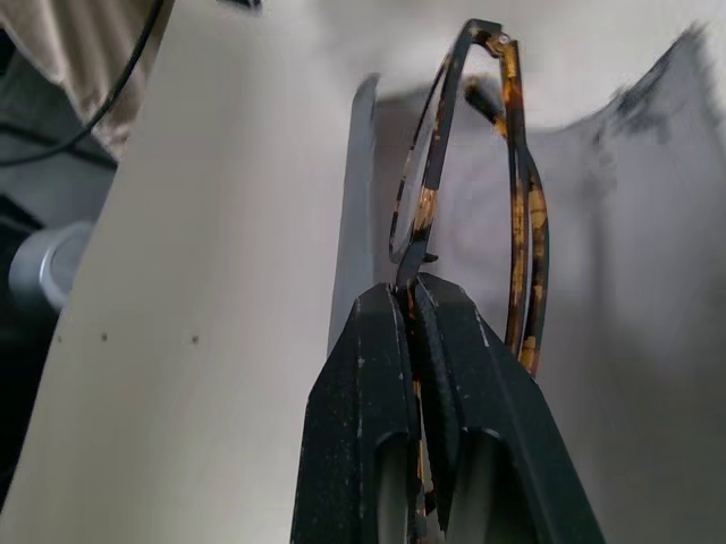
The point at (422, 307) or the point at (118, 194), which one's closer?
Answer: point at (422, 307)
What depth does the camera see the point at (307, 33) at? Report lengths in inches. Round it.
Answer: 9
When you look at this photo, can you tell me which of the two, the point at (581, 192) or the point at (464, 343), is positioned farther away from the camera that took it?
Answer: point at (581, 192)
